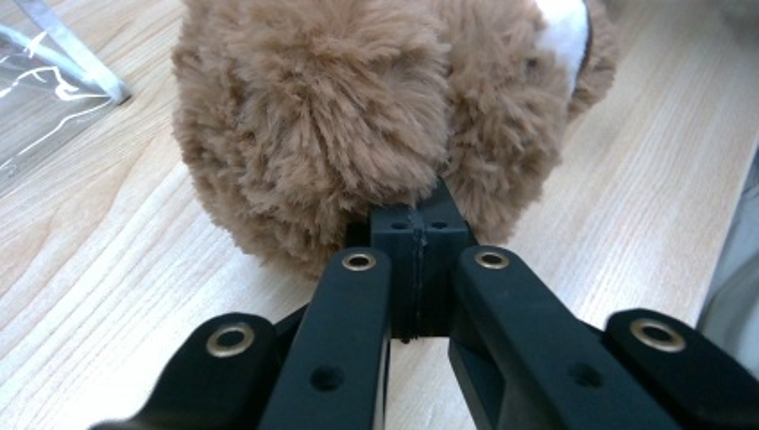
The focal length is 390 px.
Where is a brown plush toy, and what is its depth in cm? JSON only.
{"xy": [355, 97], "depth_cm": 9.0}
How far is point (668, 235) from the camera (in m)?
0.182
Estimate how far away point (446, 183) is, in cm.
11.4
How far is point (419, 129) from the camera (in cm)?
9.4
